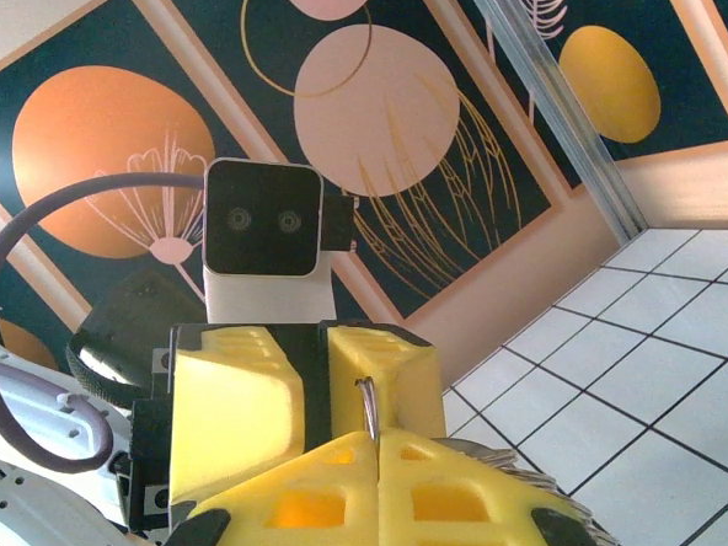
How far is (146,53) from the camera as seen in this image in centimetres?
66.8

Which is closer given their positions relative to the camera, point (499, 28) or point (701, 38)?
point (701, 38)

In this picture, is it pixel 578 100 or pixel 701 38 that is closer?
pixel 701 38

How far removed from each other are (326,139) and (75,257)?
39.4cm

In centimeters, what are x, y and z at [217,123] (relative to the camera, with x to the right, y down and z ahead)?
(-20.9, -21.3, 69.4)

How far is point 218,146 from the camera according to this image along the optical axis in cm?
69.7

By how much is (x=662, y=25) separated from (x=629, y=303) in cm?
33.1

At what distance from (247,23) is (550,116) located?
18.88 inches

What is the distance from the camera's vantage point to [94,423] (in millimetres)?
289

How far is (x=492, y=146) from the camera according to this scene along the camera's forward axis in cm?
76.8

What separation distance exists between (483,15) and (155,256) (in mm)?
610

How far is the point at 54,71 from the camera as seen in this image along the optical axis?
2.127ft

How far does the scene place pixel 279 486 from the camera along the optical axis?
0.229 feet

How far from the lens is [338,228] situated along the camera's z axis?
0.192m

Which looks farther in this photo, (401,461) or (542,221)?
(542,221)

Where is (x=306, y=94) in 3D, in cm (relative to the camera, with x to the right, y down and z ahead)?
(-8.4, -26.2, 71.4)

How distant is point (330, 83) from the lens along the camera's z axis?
28.27 inches

